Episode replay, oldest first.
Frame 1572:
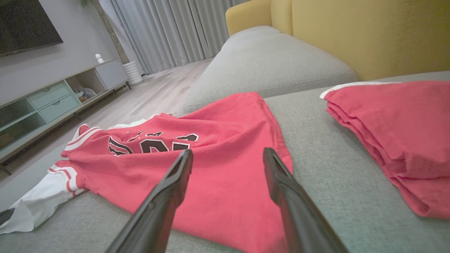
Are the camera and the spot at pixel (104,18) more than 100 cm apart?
yes
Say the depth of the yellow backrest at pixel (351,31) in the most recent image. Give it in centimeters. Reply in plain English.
The distance from the camera to the yellow backrest at pixel (351,31) in the most recent image is 51.1 cm.
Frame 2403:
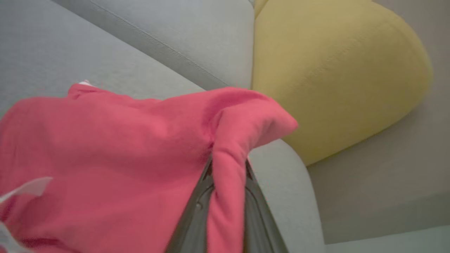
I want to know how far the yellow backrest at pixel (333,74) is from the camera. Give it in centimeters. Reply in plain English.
The yellow backrest at pixel (333,74) is at a depth of 36.9 cm.
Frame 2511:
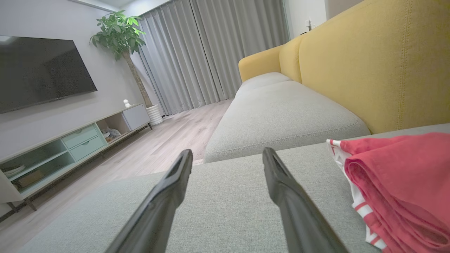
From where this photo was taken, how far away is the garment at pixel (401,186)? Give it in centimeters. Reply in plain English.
The garment at pixel (401,186) appears at a camera distance of 15.9 cm.
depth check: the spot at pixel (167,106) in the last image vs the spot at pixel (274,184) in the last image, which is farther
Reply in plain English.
Checking the spot at pixel (167,106) in the last image against the spot at pixel (274,184) in the last image, the farther from the camera turns out to be the spot at pixel (167,106) in the last image.
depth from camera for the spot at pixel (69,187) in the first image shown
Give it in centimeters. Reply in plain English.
The range from the camera to the spot at pixel (69,187) in the first image shown is 22.9 cm.
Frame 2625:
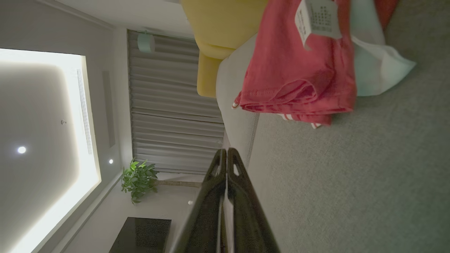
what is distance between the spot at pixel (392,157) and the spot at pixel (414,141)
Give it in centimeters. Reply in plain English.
The actual distance between the spot at pixel (392,157) and the spot at pixel (414,141) is close to 1.6 cm.
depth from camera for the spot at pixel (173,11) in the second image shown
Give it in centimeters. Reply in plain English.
Along the camera's viewing axis, the spot at pixel (173,11) in the second image shown is 49.0 cm out.
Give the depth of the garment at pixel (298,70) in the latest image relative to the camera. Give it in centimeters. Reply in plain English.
Along the camera's viewing axis, the garment at pixel (298,70) in the latest image is 16.1 cm out.
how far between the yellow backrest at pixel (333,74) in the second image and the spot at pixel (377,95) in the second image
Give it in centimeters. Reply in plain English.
A straight line from the yellow backrest at pixel (333,74) in the second image to the spot at pixel (377,95) in the second image would be 12.6 cm long.
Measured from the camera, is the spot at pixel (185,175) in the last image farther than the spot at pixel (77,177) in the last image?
yes
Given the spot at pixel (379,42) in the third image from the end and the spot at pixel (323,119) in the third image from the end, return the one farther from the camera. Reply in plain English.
Of the spot at pixel (379,42) in the third image from the end and the spot at pixel (323,119) in the third image from the end, the more distant from the viewpoint is the spot at pixel (323,119) in the third image from the end.
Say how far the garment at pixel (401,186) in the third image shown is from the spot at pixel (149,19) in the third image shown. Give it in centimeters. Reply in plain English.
The garment at pixel (401,186) in the third image shown and the spot at pixel (149,19) in the third image shown sit about 432.8 cm from each other.
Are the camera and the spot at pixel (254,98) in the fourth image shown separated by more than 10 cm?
yes
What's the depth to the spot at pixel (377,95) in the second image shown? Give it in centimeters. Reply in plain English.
Along the camera's viewing axis, the spot at pixel (377,95) in the second image shown is 39.0 cm out.
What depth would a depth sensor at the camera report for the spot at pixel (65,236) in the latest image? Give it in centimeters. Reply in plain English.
The picture puts the spot at pixel (65,236) in the latest image at a depth of 240.4 cm.
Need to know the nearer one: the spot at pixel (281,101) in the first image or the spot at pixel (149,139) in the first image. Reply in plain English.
Measured from the camera, the closer of the spot at pixel (281,101) in the first image and the spot at pixel (149,139) in the first image is the spot at pixel (149,139) in the first image.
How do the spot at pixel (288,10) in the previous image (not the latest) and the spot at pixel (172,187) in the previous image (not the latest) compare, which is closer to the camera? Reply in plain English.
Looking at the spot at pixel (288,10) in the previous image (not the latest) and the spot at pixel (172,187) in the previous image (not the latest), the camera sits closer to the spot at pixel (172,187) in the previous image (not the latest).
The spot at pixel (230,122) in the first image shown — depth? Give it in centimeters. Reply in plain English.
The picture puts the spot at pixel (230,122) in the first image shown at a depth of 26.5 cm.
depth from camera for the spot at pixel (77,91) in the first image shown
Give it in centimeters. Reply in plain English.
Judging by eye, the spot at pixel (77,91) in the first image shown is 216.7 cm from the camera.
